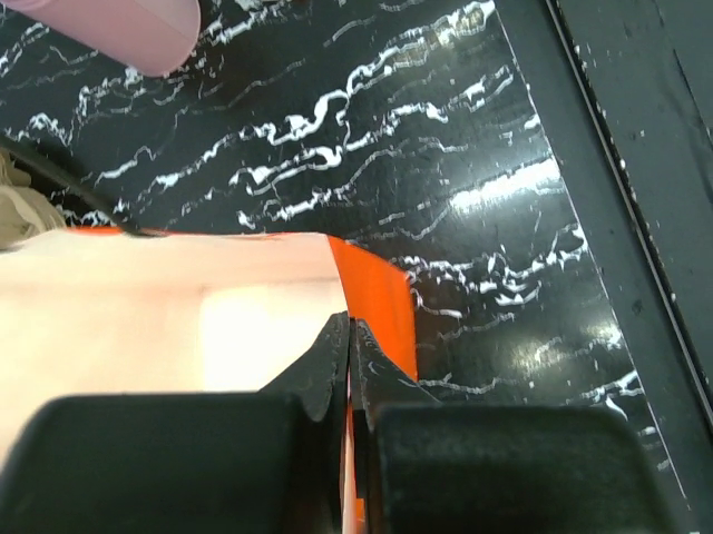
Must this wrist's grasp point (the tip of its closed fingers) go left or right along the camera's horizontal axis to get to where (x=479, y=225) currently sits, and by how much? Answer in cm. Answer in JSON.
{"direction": "right", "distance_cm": 10.8}

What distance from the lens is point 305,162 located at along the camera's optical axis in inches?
16.54

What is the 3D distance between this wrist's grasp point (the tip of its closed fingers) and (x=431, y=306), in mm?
257

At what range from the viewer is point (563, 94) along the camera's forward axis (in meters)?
0.36

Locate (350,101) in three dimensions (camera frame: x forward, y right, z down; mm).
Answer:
(405, -7, -158)

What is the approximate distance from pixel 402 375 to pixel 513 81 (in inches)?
13.83

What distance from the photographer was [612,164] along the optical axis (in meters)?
0.35

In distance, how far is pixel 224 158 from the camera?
1.456 ft

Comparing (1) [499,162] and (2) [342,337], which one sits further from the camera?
(1) [499,162]

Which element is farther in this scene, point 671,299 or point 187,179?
point 187,179

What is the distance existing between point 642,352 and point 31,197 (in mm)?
599

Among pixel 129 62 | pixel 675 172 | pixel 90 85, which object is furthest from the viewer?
pixel 90 85

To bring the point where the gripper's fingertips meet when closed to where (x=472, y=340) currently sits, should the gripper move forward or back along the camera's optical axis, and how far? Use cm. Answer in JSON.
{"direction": "forward", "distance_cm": 23.9}

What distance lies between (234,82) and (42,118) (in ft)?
0.84

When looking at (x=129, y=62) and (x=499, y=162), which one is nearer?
(x=499, y=162)

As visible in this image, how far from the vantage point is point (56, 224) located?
44.1 centimetres

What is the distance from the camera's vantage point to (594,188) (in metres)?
0.36

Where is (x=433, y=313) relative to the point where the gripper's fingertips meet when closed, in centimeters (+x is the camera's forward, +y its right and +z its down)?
(24.7, 7.1, 1.9)

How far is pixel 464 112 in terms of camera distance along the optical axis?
378mm

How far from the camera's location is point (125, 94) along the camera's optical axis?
1.548ft

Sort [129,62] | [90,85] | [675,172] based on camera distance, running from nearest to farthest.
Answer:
[675,172] < [129,62] < [90,85]

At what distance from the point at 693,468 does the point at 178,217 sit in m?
0.53

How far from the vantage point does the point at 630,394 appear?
0.36m

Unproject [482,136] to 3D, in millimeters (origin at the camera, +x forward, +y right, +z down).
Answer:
(375, 108, -117)

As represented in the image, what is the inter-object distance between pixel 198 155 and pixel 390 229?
0.22 metres

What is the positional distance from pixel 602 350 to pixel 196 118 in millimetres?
444

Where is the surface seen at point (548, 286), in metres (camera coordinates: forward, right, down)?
(0.368, 0.162, 0.013)
